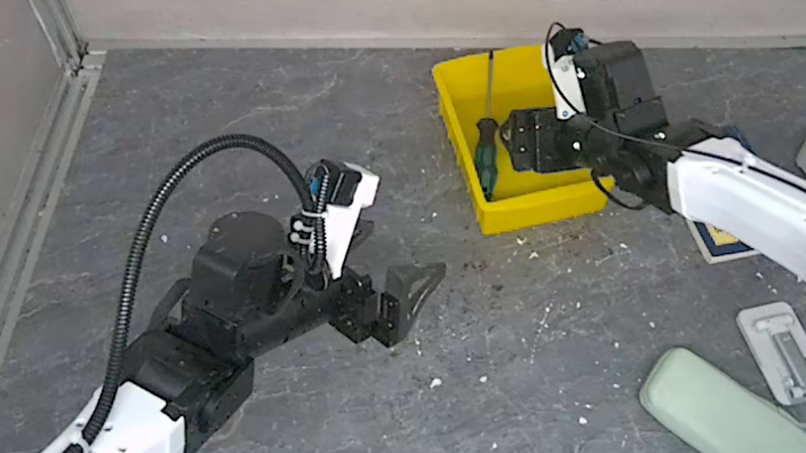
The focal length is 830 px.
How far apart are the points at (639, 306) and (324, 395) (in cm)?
37.5
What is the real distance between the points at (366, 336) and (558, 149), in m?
0.291
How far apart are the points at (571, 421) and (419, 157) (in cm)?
38.6
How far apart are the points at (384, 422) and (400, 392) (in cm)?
3.7
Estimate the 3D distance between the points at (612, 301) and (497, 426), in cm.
20.3
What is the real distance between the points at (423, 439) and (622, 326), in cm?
26.1
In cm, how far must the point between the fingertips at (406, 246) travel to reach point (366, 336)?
10.6
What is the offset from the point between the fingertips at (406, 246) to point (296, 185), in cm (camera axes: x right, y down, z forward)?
-8.1, -6.8, -13.5
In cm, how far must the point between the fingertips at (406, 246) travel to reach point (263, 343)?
17.8
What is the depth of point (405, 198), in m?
1.069
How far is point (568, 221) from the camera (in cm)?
103.8
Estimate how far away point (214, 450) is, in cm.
86.3
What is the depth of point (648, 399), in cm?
86.4
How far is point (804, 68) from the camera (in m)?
1.220
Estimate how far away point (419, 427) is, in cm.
87.8
